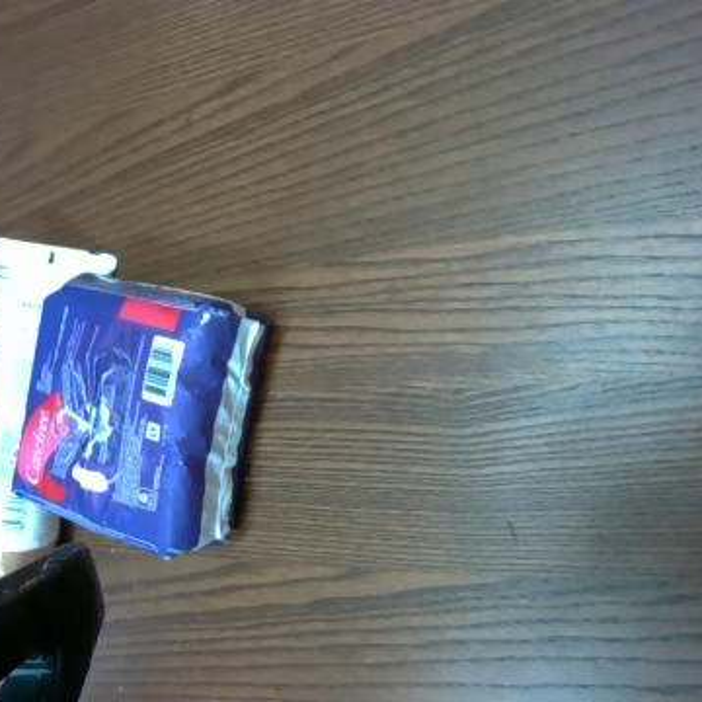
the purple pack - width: 125 mm
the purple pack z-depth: 316 mm
